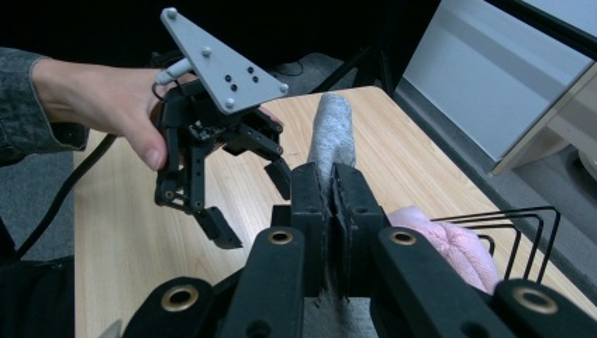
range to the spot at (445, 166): 0.553 m
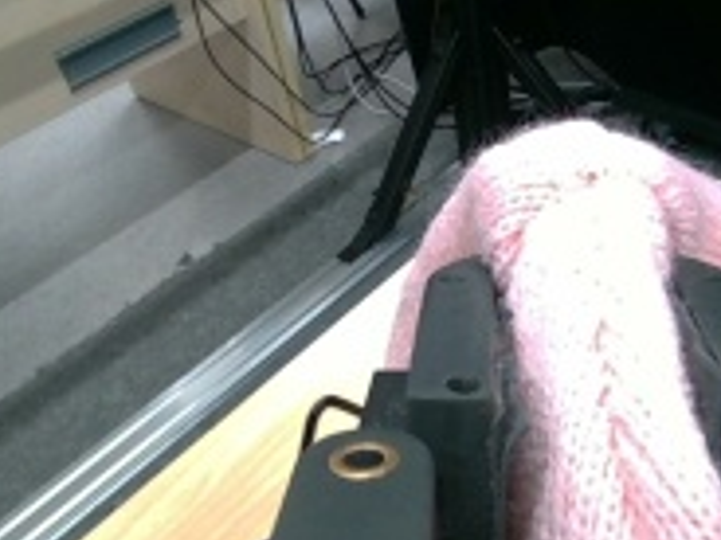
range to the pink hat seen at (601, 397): 0.081 m
